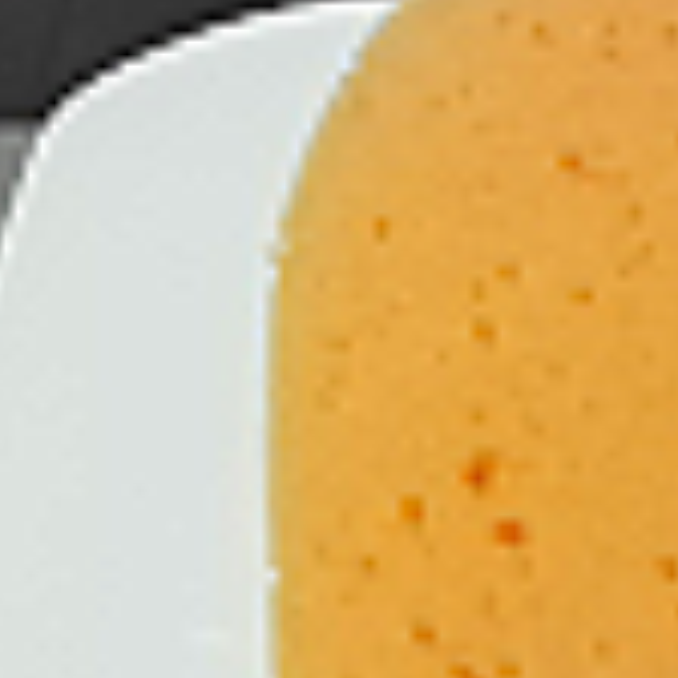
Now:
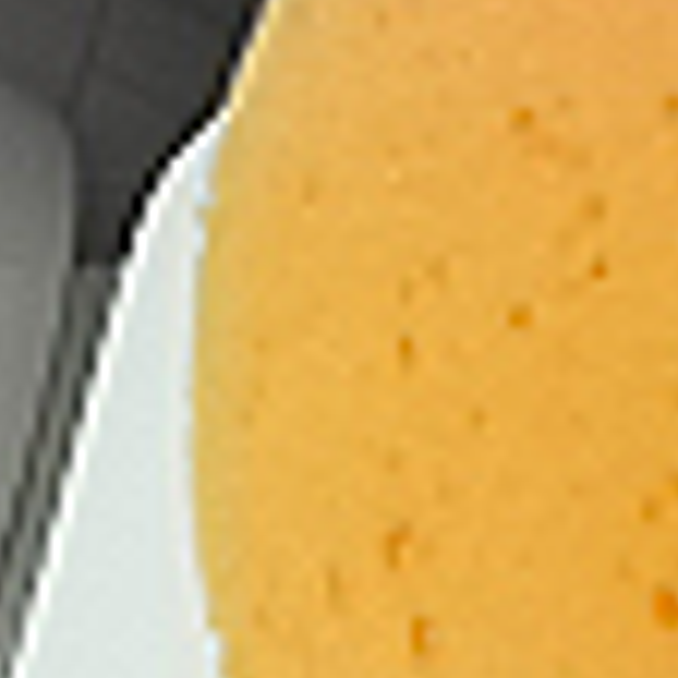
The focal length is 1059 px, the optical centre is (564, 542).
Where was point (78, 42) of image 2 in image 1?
out of view
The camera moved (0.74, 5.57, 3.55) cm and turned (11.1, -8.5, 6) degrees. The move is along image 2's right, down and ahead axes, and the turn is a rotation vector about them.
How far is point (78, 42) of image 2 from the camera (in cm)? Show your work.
Match in image 1: out of view, so can't triangulate
Estimated depth ≈ 58.2 cm
